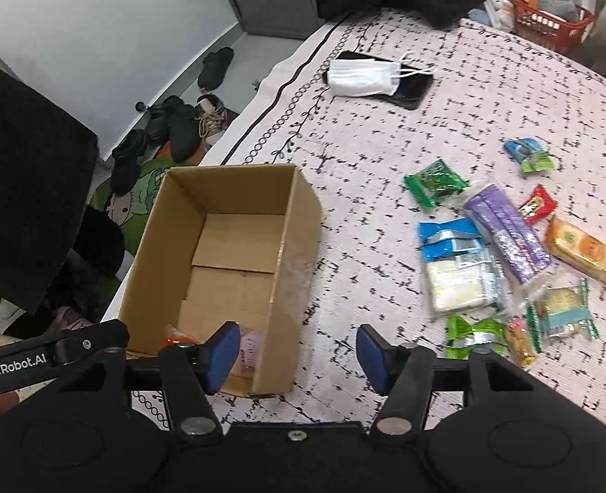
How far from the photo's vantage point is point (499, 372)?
75 millimetres

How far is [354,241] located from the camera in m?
0.356

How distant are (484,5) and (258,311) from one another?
2.223ft

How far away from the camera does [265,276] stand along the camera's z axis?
0.365m

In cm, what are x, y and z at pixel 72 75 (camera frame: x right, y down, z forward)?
(-83.5, -62.6, 88.0)

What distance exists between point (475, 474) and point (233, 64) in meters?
1.591

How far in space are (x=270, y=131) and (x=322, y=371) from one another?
1.054ft

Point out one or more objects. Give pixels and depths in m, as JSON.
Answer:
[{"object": "snack packets", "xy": [506, 245], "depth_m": 0.280}, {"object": "tablecloth", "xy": [377, 133], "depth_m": 0.395}]

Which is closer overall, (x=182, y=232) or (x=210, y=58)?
(x=182, y=232)

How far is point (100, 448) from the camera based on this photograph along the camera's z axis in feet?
0.140

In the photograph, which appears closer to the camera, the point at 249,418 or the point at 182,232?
the point at 249,418

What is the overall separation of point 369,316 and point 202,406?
27.7cm

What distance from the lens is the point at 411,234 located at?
344mm

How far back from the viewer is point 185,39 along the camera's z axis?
3.935ft

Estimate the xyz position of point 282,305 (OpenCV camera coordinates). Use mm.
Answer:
(-16, 48, 268)

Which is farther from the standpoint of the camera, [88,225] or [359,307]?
[88,225]

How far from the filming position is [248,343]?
0.309 meters

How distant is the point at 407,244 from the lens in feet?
1.120
